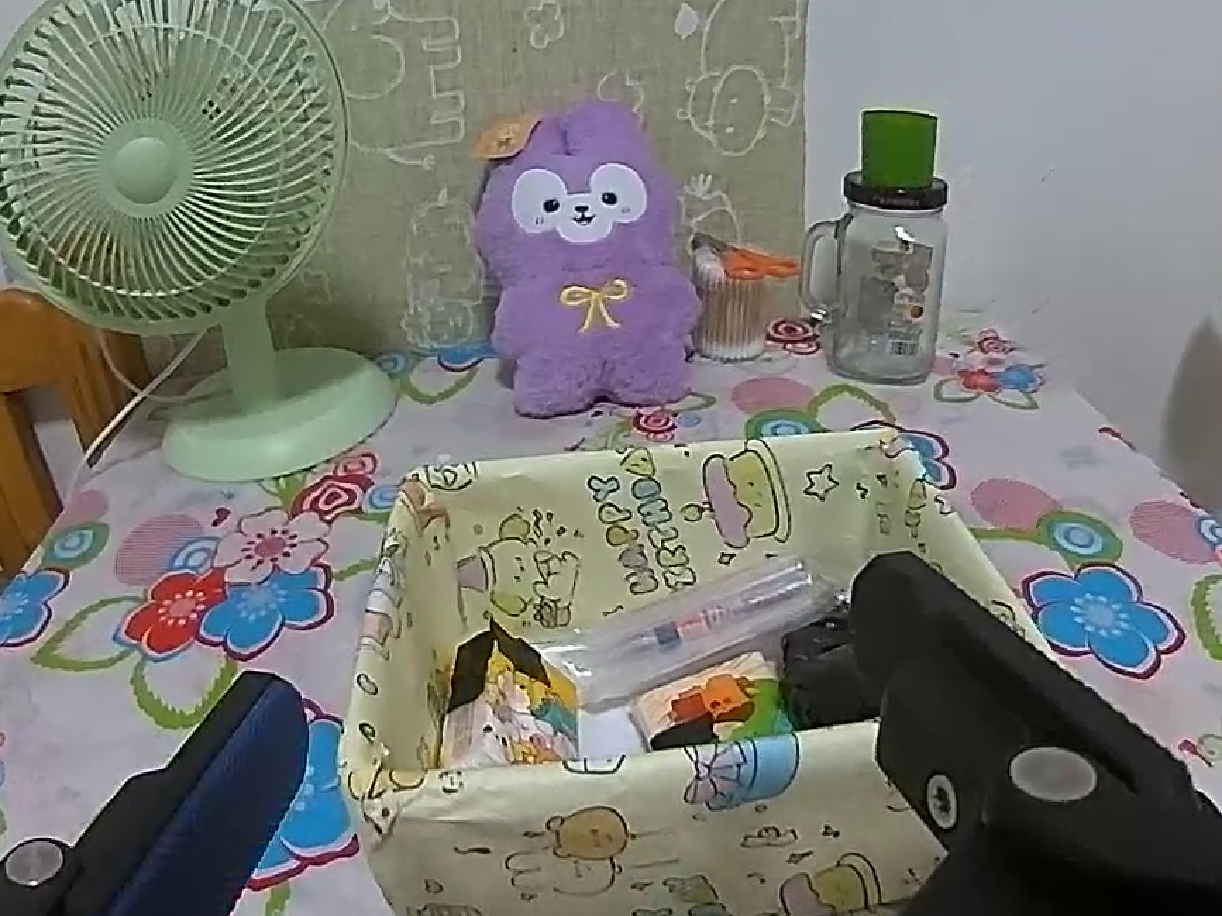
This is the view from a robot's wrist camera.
If this camera image were flipped horizontally twice, which side of the purple plush would the green desk fan be on: right or left?
Answer: Left
Using pixel coordinates with the origin at the top-left corner, does the purple plush have a larger x value than the green desk fan?
Answer: Yes
Using a camera frame where z increases straight out from the lens, is the z value of the purple plush smaller than that of the green desk fan?
Answer: No
Which half of the photo would a careless crop have to discard to lose the green lid, left or right?
Answer: Right
If the lens is focused on the green desk fan, should I tell the photographer to turn the focus nearer or farther to sharpen the purple plush?
Answer: Farther
